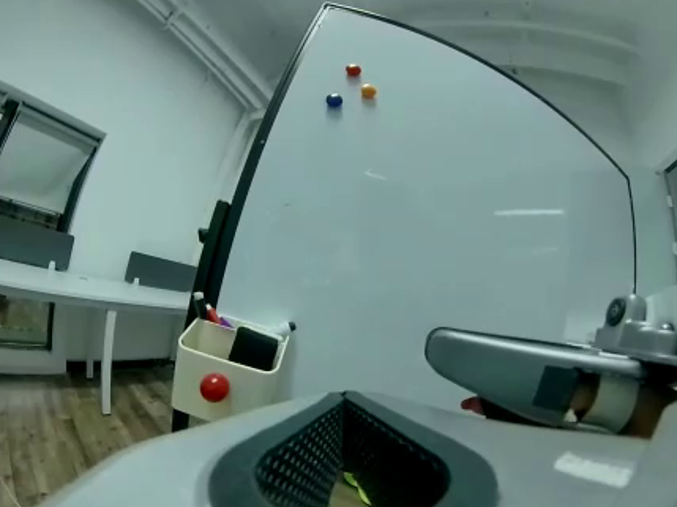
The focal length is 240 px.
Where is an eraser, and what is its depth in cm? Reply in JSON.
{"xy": [254, 345], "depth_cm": 25.5}
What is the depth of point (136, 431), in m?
1.01
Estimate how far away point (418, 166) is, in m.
0.38
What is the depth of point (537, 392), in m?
0.07
